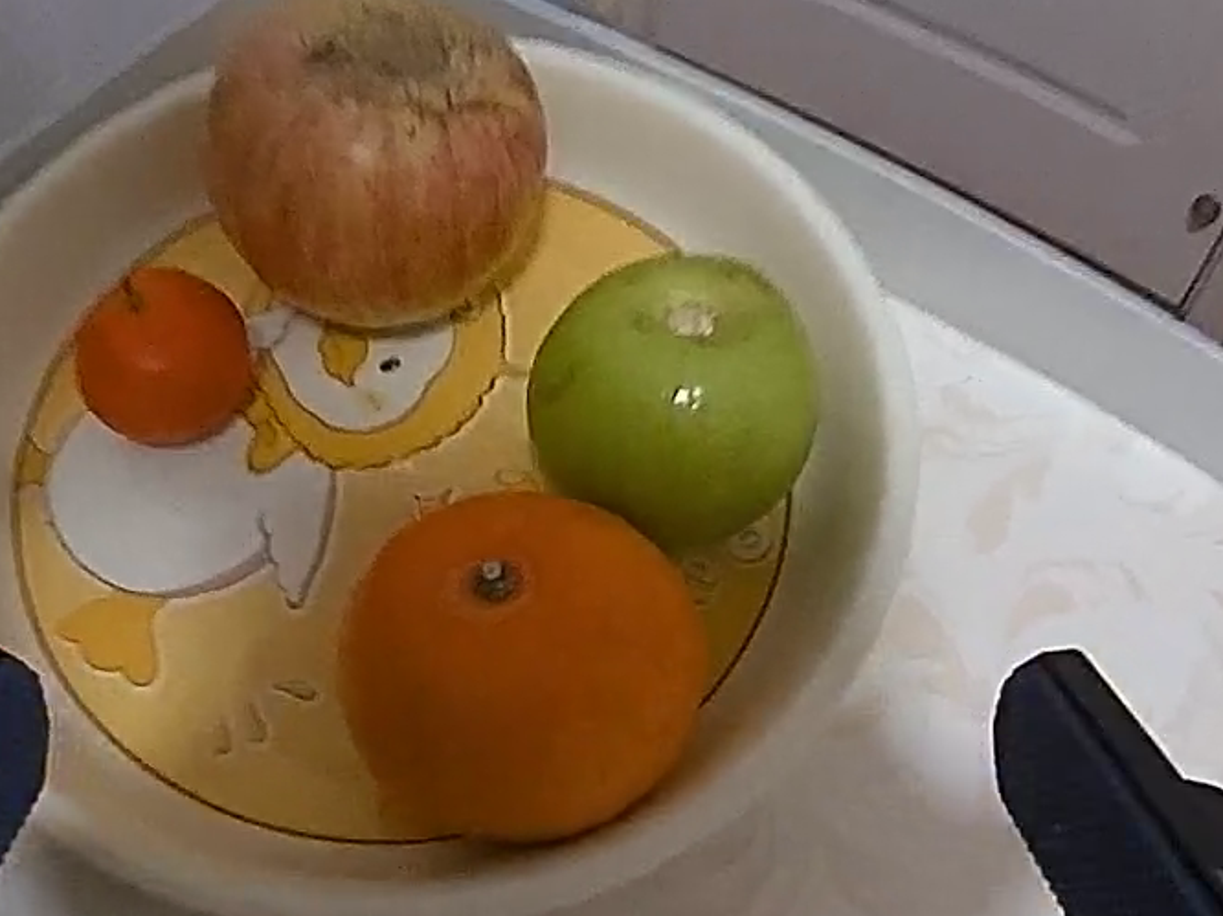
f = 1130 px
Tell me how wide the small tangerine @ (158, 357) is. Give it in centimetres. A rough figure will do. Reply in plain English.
To grasp the small tangerine @ (158, 357), the gripper must open about 4 centimetres.
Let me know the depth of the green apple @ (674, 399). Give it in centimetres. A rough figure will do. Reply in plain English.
The green apple @ (674, 399) sits 18 centimetres from the camera.
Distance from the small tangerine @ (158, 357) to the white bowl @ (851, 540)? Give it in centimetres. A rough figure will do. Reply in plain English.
The small tangerine @ (158, 357) lies at a distance from the white bowl @ (851, 540) of about 13 centimetres.
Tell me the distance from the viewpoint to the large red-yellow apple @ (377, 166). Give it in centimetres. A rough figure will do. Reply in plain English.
The distance between the lens and the large red-yellow apple @ (377, 166) is 20 centimetres.
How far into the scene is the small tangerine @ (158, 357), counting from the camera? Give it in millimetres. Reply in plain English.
The distance between the lens and the small tangerine @ (158, 357) is 210 millimetres.
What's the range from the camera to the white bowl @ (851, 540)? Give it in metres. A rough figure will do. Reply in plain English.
Looking through the camera, the white bowl @ (851, 540) is about 0.19 metres away.
